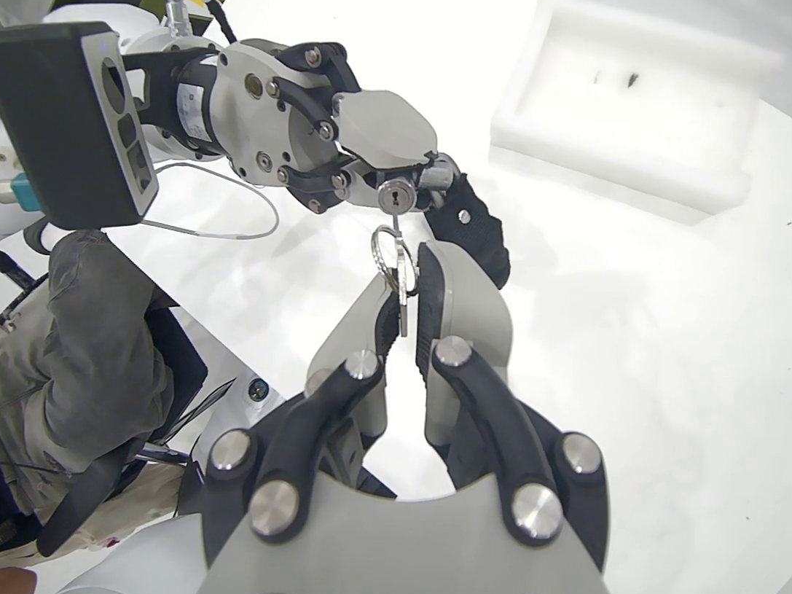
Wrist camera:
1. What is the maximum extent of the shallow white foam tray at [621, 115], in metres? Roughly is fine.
Approx. 0.26 m.
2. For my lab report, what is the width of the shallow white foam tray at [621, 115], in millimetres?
Approx. 167 mm.
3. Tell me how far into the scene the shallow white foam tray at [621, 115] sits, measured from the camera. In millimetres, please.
Approx. 367 mm.
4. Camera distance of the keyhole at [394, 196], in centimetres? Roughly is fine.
Approx. 18 cm.
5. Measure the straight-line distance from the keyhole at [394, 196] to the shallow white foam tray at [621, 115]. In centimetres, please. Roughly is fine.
Approx. 32 cm.
